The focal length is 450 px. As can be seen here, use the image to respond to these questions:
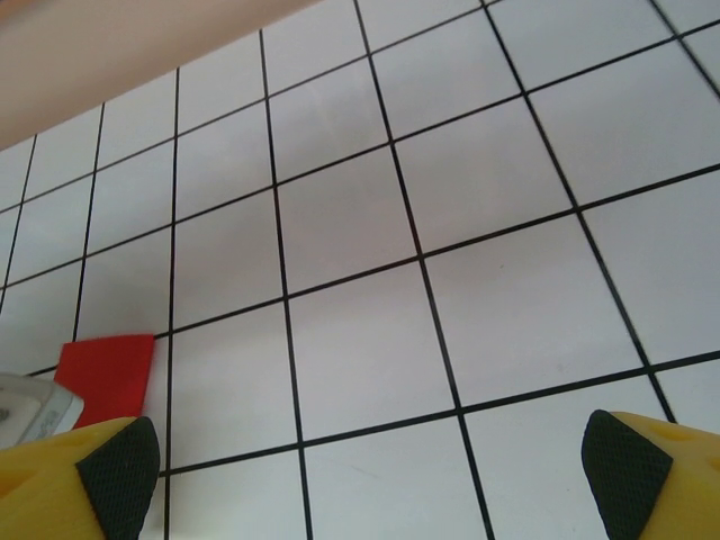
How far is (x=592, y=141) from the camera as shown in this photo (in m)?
0.285

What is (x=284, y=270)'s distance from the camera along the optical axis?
32.7 cm

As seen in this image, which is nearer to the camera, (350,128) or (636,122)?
(636,122)

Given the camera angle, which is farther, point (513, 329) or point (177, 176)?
point (177, 176)

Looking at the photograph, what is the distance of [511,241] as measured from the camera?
27.8cm

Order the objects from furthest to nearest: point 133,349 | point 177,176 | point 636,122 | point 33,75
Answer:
point 33,75 → point 177,176 → point 133,349 → point 636,122

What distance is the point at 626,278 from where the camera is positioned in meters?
0.248

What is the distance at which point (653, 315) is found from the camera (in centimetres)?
23.6

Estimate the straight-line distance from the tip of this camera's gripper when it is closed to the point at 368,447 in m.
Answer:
0.180

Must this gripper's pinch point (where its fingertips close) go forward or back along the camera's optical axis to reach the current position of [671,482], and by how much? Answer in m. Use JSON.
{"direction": "back", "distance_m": 0.025}

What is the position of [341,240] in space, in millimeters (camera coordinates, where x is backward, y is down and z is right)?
(-320, -25, -13)

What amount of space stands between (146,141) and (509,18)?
35.0 cm

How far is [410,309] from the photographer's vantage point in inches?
11.16

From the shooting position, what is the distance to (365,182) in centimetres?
33.2

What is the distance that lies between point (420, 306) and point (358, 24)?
27.7cm

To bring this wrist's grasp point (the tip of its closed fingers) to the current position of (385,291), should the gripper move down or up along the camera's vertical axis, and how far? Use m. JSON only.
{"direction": "up", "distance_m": 0.023}

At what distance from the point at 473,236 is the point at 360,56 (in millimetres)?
204

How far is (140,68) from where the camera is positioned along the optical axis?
481mm

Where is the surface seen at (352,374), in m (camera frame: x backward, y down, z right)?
(-0.280, 0.062, -0.004)

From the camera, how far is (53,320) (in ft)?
1.279

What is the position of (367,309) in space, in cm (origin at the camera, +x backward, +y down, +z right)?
(-29.3, 2.3, 0.5)

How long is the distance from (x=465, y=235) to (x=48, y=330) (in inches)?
14.30

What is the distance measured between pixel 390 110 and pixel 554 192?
143 mm

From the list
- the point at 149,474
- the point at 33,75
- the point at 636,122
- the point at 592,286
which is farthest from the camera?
the point at 33,75

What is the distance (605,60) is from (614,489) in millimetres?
315

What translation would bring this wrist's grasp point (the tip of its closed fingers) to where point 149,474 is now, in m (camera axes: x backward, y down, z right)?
(0.000, 0.008, -0.047)

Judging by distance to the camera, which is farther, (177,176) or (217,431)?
(177,176)
